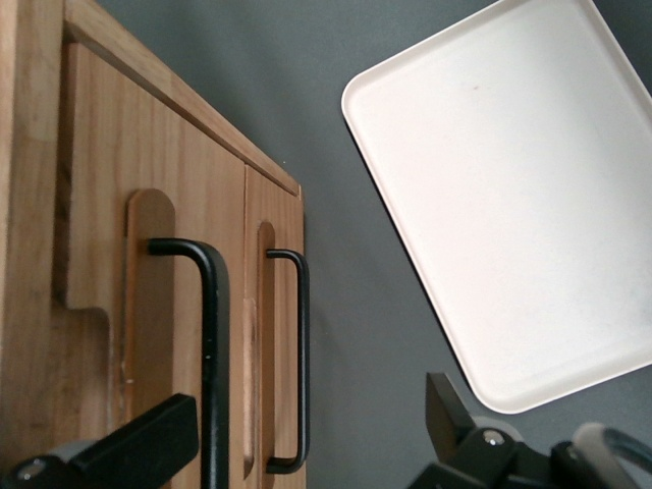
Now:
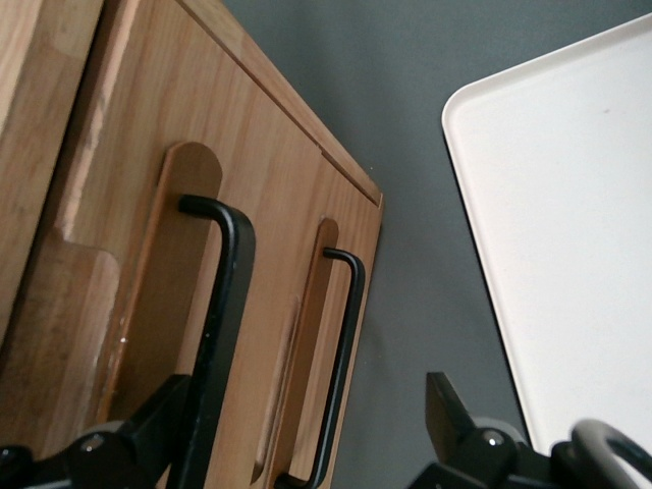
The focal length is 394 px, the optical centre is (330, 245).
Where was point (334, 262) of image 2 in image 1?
[276, 260]
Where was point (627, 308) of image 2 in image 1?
[515, 248]
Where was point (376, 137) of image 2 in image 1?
[284, 131]
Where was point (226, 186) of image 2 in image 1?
[178, 219]
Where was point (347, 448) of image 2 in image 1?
[315, 421]
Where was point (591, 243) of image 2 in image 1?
[482, 201]
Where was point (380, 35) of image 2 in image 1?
[268, 31]
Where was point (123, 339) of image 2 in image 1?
[129, 380]
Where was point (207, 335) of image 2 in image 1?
[207, 357]
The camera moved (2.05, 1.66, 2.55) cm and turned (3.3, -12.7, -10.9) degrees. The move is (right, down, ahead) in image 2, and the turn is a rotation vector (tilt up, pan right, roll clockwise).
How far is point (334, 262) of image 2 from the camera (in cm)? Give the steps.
Match in image 1: (276, 260)
Lens distortion: small
Without the rotation = (276, 260) rotated by (-3.3, 12.7, 10.9) degrees = (359, 280)
Parallax in x = 359 − 334 = 25 px
Pixels from centre = 359 − 330 = 29 px
Depth = (focal length × move right − pixels from centre × move ahead) ÷ parallax = (394 × 2.05 − 29 × 2.55) ÷ 25 = (807.7 − 73.95) ÷ 25 = 733.75 ÷ 25 = 29.4 cm
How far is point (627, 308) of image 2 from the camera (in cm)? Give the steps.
Match in image 1: (515, 248)
Lens distortion: small
Without the rotation = (515, 248) rotated by (-3.3, 12.7, 10.9) degrees = (630, 322)
Parallax in y = 322 − 308 = 14 px
Pixels from centre = 322 − 245 = 77 px
Depth = (focal length × move down − pixels from centre × move ahead) ÷ parallax = (394 × 1.66 − 77 × 2.55) ÷ 14 = (654.04 − 196.35) ÷ 14 = 457.69 ÷ 14 = 32.7 cm
